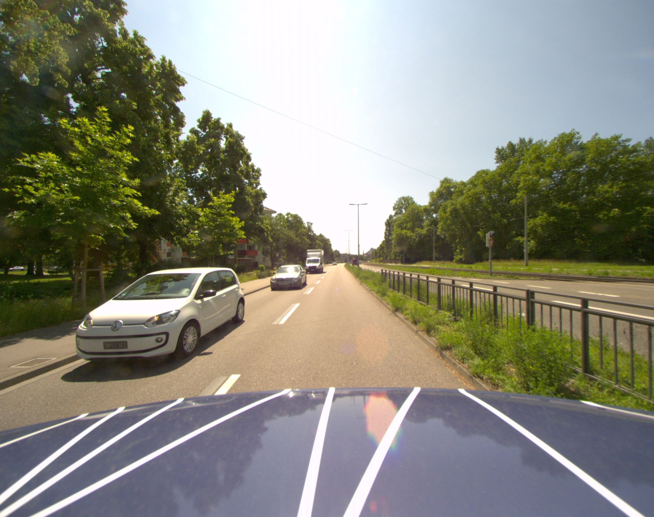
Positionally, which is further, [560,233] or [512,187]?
[512,187]

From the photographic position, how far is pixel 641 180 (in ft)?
129

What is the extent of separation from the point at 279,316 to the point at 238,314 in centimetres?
151

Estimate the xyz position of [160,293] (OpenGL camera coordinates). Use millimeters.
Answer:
(-3747, -793, -5735)

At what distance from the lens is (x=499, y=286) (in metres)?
14.3

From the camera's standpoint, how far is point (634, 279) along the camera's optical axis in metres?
16.1

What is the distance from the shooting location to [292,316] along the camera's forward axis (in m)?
7.90

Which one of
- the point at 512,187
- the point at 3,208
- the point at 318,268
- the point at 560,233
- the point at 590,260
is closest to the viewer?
the point at 3,208

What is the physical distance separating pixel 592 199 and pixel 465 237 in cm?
1983

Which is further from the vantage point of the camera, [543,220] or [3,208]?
[543,220]

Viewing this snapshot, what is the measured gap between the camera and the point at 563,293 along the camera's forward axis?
11.3 metres

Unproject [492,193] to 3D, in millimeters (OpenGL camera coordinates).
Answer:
(38081, 14965, -57769)

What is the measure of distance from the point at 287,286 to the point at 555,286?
586 inches

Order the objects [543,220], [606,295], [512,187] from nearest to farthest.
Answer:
[606,295], [543,220], [512,187]

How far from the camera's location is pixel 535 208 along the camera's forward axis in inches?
1730

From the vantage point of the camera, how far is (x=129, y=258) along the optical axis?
25216 millimetres

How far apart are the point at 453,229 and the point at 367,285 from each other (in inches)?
1939

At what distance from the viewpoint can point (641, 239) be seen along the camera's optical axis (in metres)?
42.3

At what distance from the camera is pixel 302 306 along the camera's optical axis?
9503 millimetres

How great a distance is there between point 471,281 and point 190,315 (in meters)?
18.7

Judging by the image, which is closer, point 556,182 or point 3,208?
point 3,208

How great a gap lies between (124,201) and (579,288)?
2039 centimetres

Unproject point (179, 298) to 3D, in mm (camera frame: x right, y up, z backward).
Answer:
(-3379, -932, -5813)
